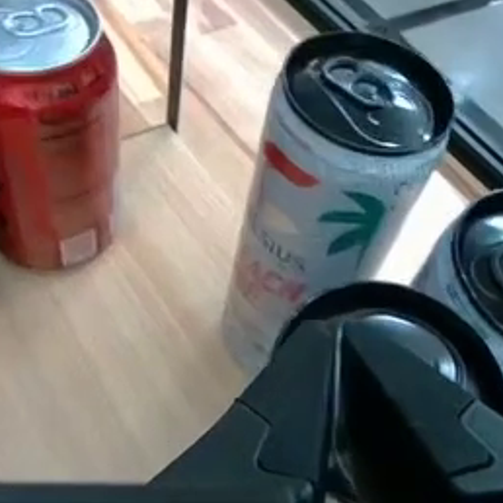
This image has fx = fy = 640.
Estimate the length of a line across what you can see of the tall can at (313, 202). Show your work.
Physical size ≈ 5.1 cm
Edges: (250, 188), (400, 223)
Apparent size = √((400 − 250)² + (223 − 188)²) = 154 px
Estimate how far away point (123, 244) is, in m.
0.33
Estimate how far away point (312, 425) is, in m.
0.07
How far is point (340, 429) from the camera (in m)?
0.10
